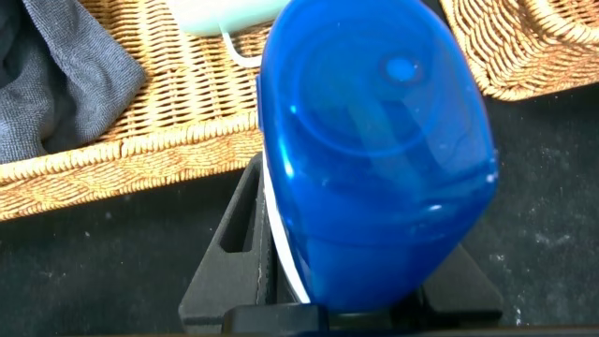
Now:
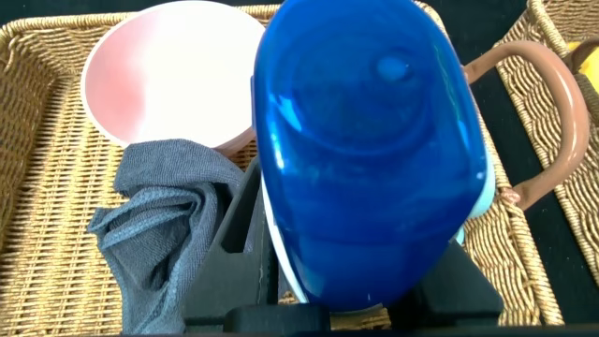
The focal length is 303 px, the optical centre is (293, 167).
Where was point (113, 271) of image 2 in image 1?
out of view
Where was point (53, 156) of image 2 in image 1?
out of view
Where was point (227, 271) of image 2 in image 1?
on the gripper
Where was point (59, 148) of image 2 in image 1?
out of view
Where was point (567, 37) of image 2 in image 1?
out of view
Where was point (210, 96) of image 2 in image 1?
out of view
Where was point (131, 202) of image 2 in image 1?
out of view
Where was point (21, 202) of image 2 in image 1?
out of view
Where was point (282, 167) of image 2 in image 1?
moved
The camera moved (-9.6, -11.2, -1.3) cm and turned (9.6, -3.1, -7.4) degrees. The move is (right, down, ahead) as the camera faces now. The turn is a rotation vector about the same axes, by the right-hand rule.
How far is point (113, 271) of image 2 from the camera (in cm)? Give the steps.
Match in image 1: out of view, so can't triangulate
Depth ≈ 22.1 cm
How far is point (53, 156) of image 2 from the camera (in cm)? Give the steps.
Match in image 1: out of view, so can't triangulate
Depth ≈ 28.2 cm
